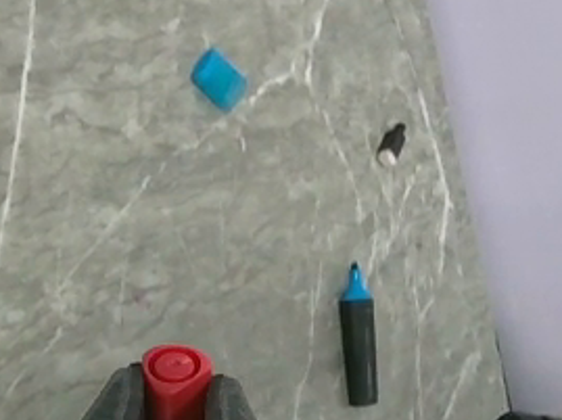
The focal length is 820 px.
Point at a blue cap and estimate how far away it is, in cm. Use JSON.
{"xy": [222, 82], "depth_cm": 50.1}
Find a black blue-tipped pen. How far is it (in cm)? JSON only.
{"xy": [356, 301], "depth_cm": 56.2}
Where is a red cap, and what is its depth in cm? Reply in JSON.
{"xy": [180, 372], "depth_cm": 14.2}
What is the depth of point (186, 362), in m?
0.14
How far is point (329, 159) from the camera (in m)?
0.58
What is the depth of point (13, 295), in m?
0.40
